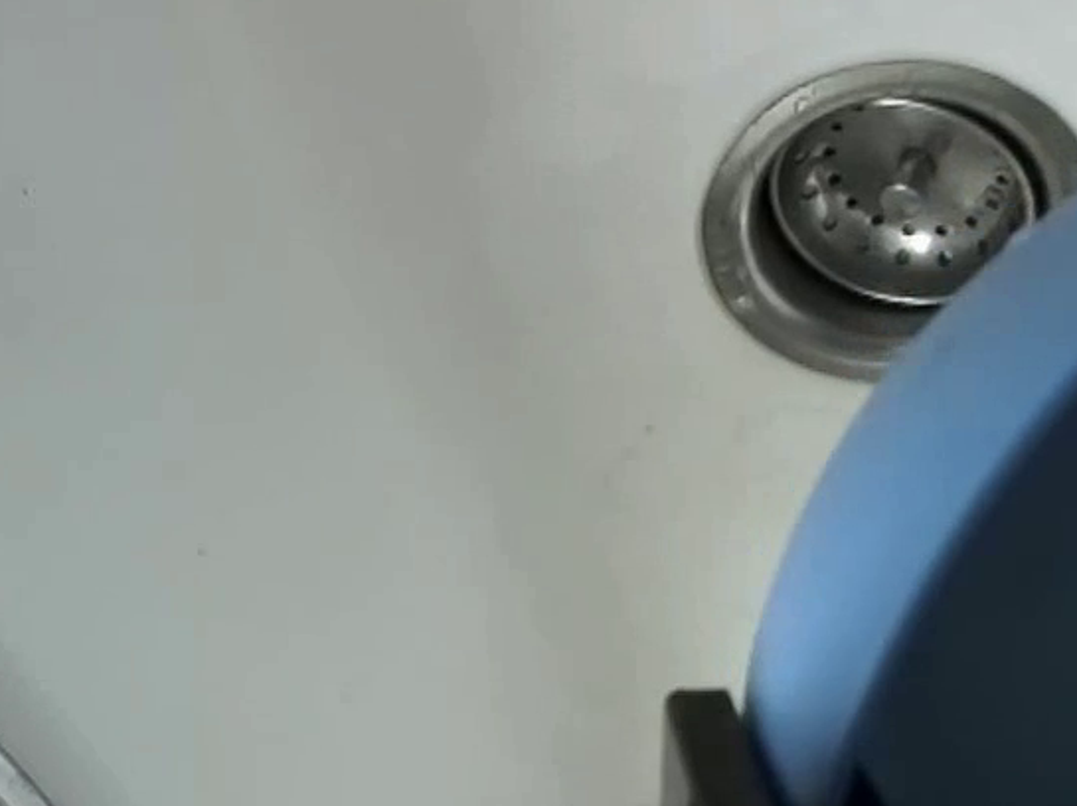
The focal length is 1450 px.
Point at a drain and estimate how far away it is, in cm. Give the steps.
Location: (886, 174)
Edges: (740, 319), (997, 79)
Apparent size = sqrt((997 - 740)**2 + (319 - 79)**2) = 352 px
Physical size ~ 11.2 cm
Depth = focal length * physical size / apparent size = 1450 * 11.2 / 352 = 46.1 cm
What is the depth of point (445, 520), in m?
0.532
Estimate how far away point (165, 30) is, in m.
0.364
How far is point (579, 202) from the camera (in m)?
0.449
